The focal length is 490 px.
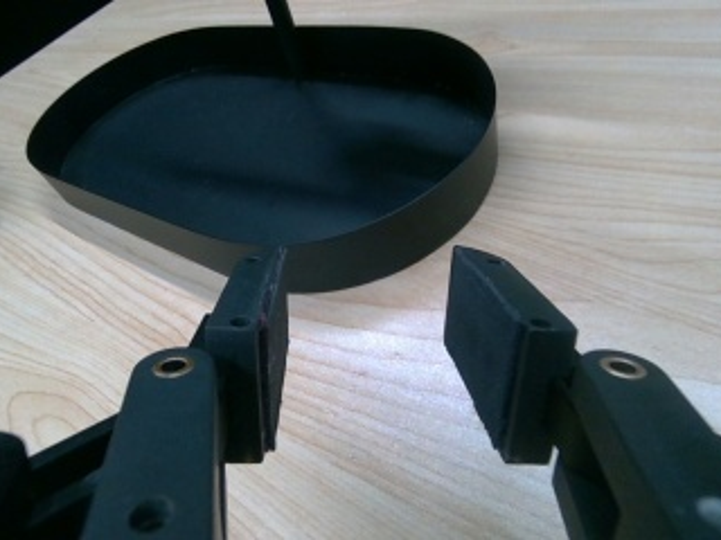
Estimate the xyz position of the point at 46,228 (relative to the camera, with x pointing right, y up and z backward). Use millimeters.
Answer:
(-185, 25, -276)

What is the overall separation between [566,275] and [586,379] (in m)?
0.11

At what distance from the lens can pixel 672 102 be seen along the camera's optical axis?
8.62 inches

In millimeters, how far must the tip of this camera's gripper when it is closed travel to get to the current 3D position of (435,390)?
60

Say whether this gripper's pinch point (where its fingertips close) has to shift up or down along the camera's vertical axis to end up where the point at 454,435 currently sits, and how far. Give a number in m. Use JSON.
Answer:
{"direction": "down", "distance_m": 0.043}

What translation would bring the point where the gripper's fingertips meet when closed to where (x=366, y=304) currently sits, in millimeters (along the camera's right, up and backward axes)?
(1, -7, -73)

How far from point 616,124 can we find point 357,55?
0.14 meters

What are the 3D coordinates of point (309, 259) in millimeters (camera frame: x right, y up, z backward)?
(-19, 4, -178)

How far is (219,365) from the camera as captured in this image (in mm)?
73

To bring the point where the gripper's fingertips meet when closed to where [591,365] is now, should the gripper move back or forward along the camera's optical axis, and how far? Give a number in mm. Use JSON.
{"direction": "back", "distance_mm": 41}

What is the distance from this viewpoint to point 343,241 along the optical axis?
0.17 m

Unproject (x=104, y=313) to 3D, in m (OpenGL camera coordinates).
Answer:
(-0.117, -0.020, -0.216)

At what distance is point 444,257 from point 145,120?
24.6 centimetres

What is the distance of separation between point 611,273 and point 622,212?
0.03 meters

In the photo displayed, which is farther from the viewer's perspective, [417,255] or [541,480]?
[417,255]

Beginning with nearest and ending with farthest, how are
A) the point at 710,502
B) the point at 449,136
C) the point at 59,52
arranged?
1. the point at 710,502
2. the point at 449,136
3. the point at 59,52

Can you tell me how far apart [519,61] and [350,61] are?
0.09m

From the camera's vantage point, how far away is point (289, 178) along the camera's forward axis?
0.801 ft

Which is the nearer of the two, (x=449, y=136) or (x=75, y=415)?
(x=75, y=415)

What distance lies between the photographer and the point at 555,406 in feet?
0.25

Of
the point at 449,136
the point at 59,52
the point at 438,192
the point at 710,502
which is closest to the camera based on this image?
the point at 710,502

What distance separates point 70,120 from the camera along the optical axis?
0.33 m

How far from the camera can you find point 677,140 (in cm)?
20.4

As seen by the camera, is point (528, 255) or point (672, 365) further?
point (528, 255)

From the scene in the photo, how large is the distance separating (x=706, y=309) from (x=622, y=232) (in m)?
0.04

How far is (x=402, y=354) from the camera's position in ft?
0.55

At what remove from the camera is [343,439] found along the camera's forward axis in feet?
0.50
